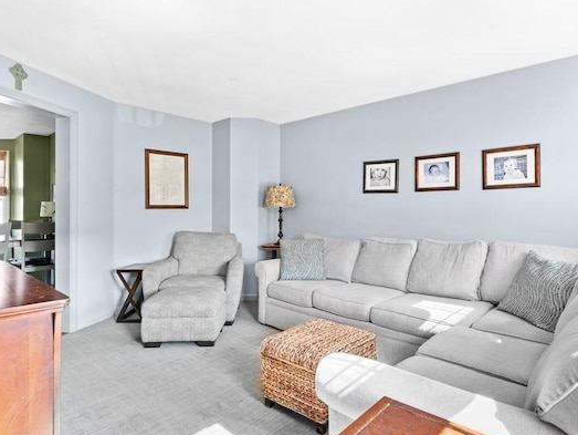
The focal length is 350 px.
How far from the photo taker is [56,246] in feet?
11.8

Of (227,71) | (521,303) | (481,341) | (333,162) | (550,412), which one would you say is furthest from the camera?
(333,162)

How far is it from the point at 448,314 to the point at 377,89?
2.23 meters

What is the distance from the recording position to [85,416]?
6.76 ft

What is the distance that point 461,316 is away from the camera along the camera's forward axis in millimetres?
2454

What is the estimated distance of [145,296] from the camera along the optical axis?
3.43 meters

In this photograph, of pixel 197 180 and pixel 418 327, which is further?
pixel 197 180

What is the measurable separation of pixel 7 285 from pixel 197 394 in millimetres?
1379

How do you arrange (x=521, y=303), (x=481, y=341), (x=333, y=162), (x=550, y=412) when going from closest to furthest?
(x=550, y=412) < (x=481, y=341) < (x=521, y=303) < (x=333, y=162)

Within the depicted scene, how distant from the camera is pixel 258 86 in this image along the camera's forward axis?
11.5ft

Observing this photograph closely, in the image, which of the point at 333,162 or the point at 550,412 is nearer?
the point at 550,412

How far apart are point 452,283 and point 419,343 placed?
0.64 m

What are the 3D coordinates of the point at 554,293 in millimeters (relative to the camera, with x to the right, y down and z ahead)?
(1647, 474, 2152)

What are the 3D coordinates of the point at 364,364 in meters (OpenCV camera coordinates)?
(0.27, 0.52, 1.24)

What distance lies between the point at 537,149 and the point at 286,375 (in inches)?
105

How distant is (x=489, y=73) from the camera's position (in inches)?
122

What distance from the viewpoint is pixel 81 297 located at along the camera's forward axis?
11.8 feet

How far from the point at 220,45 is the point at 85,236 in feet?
7.72

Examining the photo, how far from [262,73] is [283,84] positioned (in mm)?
324

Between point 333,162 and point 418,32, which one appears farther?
point 333,162

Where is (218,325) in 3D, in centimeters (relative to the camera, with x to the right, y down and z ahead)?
(-63, 97, 314)

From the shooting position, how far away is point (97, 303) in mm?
3793

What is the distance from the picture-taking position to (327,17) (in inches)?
88.3
